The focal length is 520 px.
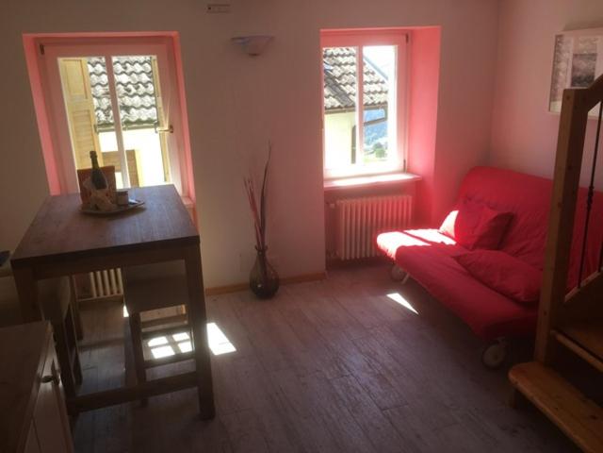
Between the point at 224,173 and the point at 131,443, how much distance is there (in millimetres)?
1913

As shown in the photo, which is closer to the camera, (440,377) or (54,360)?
(54,360)

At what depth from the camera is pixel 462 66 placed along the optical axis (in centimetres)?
396

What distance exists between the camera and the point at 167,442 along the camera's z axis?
236cm

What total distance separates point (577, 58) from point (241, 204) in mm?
2421

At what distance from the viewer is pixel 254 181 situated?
3.77 metres

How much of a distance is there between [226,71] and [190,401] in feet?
6.98

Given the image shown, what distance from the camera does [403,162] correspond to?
4441 mm

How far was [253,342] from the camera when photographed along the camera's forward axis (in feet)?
10.5

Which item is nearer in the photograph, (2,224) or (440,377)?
(440,377)

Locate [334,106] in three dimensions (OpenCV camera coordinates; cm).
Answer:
(26, -95, 410)

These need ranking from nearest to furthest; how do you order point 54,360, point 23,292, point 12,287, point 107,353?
1. point 54,360
2. point 23,292
3. point 12,287
4. point 107,353

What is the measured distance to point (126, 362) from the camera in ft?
9.42

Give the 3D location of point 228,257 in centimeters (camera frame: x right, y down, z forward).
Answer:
(-54, 23, 385)

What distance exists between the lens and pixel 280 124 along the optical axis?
3713 millimetres

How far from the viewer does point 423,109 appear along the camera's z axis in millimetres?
4145

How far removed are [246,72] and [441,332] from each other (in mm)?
2150

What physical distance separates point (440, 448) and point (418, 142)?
103 inches

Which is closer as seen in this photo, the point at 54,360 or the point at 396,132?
the point at 54,360

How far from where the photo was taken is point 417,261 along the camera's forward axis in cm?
343

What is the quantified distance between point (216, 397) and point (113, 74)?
2.30 meters

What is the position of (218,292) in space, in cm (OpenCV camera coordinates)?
(-63, 49, 390)

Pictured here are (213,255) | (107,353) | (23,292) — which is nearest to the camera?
(23,292)
